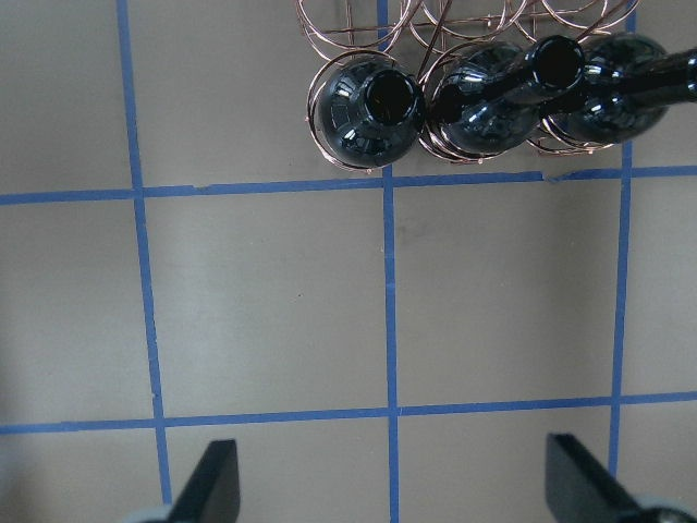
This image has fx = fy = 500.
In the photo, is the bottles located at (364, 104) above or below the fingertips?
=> Above.
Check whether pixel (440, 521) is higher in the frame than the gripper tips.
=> No.
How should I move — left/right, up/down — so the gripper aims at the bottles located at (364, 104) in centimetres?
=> 0.6 centimetres left, 12.6 centimetres up.
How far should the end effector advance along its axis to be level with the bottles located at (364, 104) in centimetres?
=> Approximately 9.0 centimetres.
